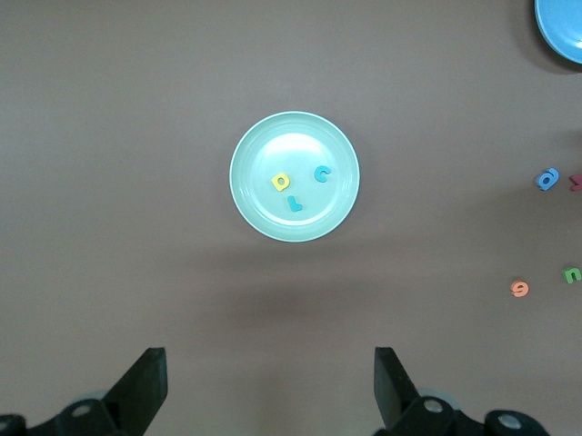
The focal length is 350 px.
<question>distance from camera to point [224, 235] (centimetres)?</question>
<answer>57.6 cm.</answer>
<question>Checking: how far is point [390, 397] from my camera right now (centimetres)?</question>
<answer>12.3 cm.</answer>
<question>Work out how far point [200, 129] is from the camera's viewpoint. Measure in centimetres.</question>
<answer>55.1 cm.</answer>
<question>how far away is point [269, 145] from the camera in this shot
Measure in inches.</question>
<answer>21.5 in.</answer>
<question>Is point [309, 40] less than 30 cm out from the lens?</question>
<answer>No.</answer>
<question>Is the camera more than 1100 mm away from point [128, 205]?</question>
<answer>No.</answer>
